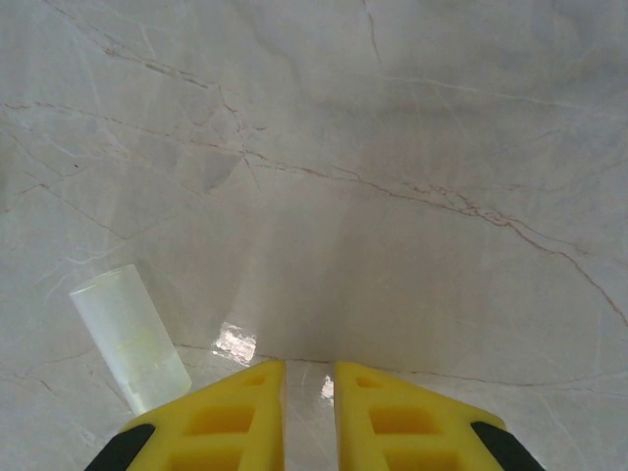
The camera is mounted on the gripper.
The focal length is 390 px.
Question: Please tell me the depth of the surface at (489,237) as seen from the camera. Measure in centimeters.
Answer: approx. 8.1 cm

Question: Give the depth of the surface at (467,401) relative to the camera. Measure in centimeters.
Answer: approx. 9.3 cm

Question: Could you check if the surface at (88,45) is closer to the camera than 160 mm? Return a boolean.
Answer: true

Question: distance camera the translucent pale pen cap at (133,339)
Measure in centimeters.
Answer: approx. 10.0 cm

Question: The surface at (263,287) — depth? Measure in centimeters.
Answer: approx. 9.4 cm

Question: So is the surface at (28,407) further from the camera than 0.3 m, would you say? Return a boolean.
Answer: false

